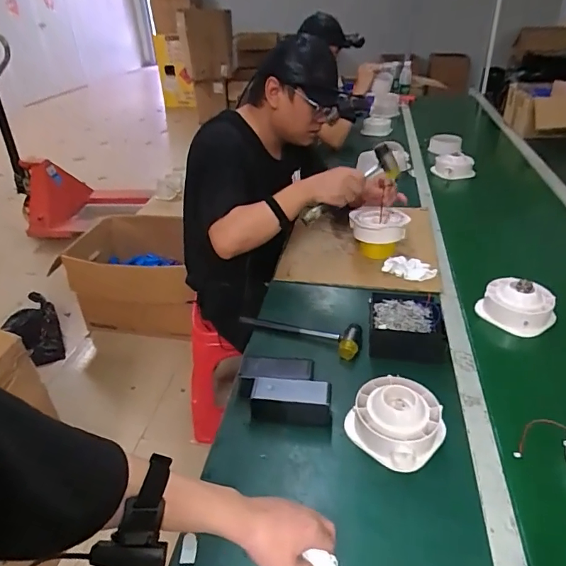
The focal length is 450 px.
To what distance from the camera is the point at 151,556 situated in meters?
0.43

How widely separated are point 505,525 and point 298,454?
28.7 centimetres

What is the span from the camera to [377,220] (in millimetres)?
1109

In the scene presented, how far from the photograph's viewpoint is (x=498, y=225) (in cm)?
166.0

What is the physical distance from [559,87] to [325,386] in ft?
5.53

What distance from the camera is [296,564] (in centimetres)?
45.7

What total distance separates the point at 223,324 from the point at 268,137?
544 mm

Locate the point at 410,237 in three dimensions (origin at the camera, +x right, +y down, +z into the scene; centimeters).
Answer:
(34.3, -12.3, 120.3)

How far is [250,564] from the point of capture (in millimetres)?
560

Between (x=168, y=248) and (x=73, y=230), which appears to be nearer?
(x=168, y=248)

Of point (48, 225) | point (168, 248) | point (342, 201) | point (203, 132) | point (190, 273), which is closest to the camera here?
point (342, 201)

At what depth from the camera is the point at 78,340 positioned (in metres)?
1.98

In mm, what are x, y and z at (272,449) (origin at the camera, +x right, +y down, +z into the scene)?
(-16, 260, 698)

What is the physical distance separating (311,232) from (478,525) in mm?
791

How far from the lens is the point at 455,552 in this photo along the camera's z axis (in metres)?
0.56

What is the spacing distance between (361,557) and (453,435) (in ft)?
0.79

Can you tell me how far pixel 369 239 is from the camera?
1.08m

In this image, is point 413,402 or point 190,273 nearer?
point 413,402

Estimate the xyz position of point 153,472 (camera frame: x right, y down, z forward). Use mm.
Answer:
(-128, 187, 441)

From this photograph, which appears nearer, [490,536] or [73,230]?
[490,536]

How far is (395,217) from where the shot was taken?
1.11 metres

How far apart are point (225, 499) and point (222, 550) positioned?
6.63 inches

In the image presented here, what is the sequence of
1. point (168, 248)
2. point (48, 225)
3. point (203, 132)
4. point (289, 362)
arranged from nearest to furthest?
point (289, 362), point (203, 132), point (168, 248), point (48, 225)
